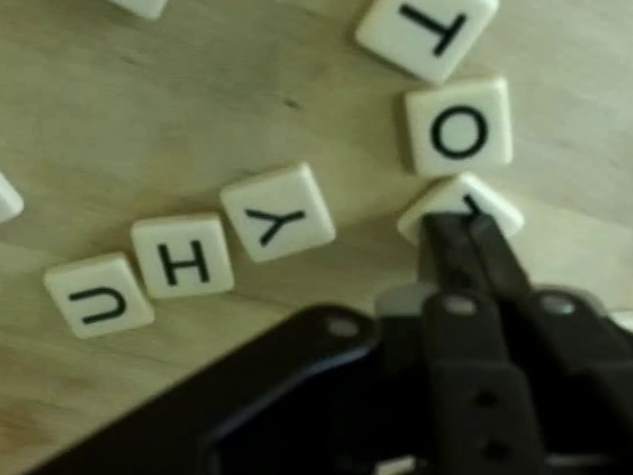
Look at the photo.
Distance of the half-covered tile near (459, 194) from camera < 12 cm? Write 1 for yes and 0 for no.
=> 0
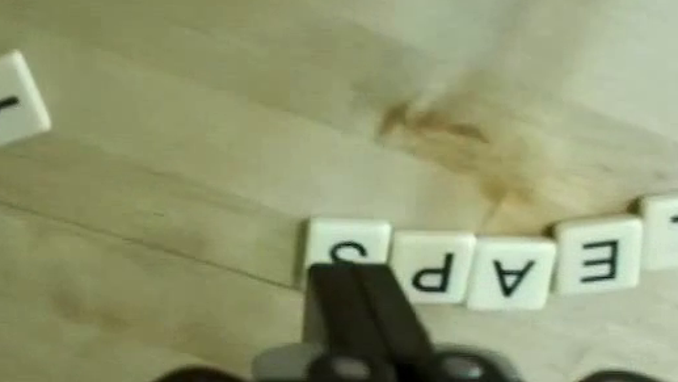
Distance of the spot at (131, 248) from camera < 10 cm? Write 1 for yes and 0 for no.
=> 0
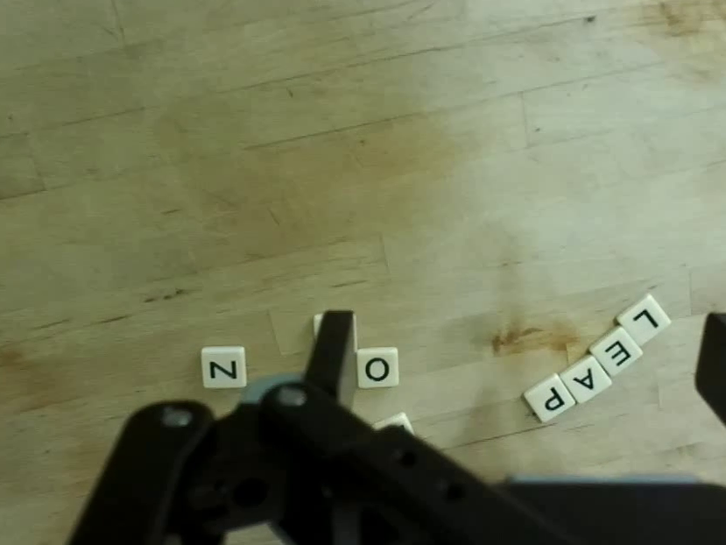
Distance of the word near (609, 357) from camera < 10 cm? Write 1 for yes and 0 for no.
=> 0
